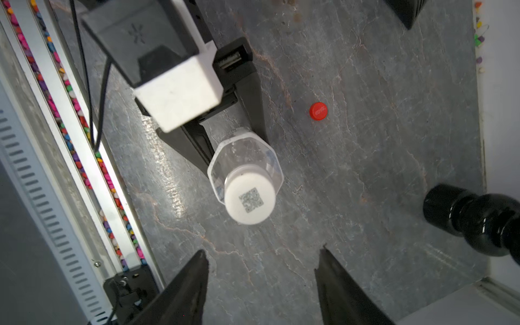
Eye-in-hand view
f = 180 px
Estimate the sideways and vertical offset of the small round white plastic cap at (250, 197) from the gripper's line of sight.
Answer: 0.3 inches left, 0.9 inches up
Camera-to-small round white plastic cap at (250, 197) range?
Answer: 4.0 inches
If I wanted my jaws lined up with the shorter bottle at (244, 171), how far would I slide sideways?
Answer: 0.4 inches left
How far do the arm's fingertips sit from the red cap at (318, 112)?
Answer: 10.7 inches
